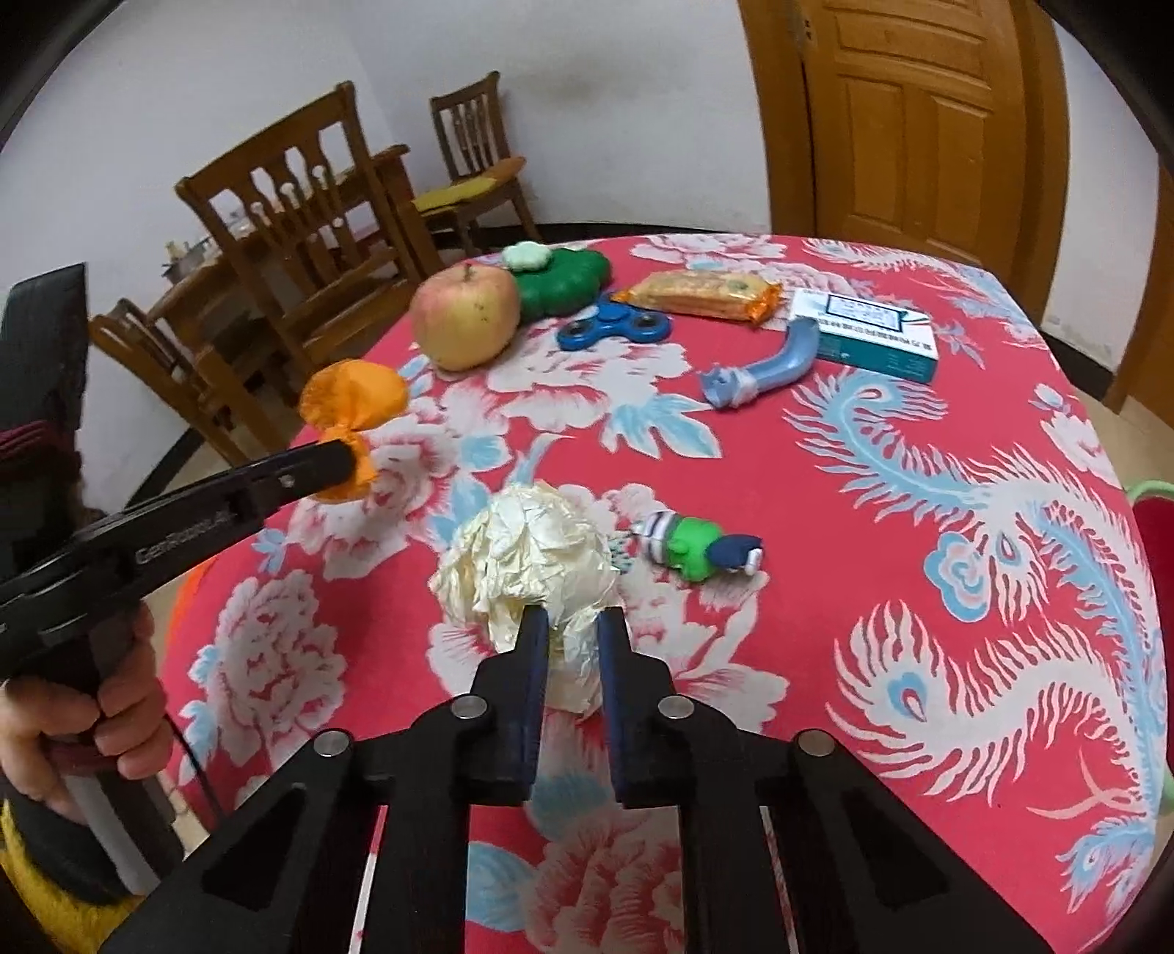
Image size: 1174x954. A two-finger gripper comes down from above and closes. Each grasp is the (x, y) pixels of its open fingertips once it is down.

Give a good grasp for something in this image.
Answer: [[670, 606], [726, 519]]

